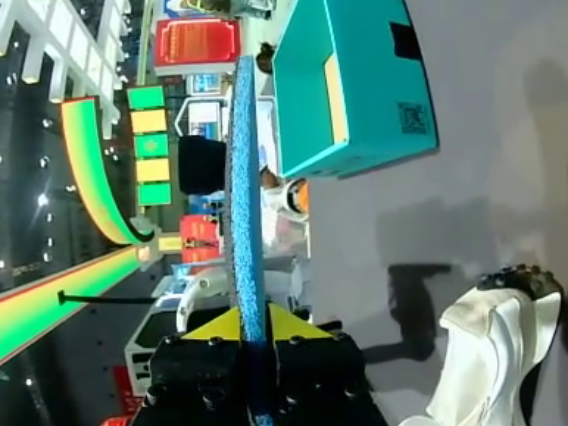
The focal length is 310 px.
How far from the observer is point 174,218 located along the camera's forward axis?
25.440 ft

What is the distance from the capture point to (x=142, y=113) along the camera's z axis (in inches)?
280.82

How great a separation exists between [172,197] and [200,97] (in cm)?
264.9

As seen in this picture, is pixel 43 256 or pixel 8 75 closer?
pixel 8 75

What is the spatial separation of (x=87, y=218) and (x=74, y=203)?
22.48 inches

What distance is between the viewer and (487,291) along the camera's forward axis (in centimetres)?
21.9

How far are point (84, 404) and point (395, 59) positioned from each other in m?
8.50

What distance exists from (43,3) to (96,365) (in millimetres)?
8644

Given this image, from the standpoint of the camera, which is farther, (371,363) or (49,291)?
(49,291)

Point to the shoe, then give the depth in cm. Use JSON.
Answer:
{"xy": [493, 370], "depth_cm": 18.8}

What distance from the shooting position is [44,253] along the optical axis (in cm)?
557.5

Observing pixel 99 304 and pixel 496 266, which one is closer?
pixel 496 266

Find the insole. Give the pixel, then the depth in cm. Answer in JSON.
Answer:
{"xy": [246, 181], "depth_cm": 10.1}

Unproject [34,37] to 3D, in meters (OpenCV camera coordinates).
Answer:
(-5.380, -3.815, 4.354)

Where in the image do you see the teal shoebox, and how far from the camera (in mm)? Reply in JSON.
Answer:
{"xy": [346, 77], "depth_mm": 346}

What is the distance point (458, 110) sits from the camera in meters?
0.33

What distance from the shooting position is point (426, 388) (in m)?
0.40

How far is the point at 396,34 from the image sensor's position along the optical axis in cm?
36.9

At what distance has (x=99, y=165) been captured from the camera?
6518mm

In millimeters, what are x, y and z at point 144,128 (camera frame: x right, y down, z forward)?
(-3526, -2147, 7187)
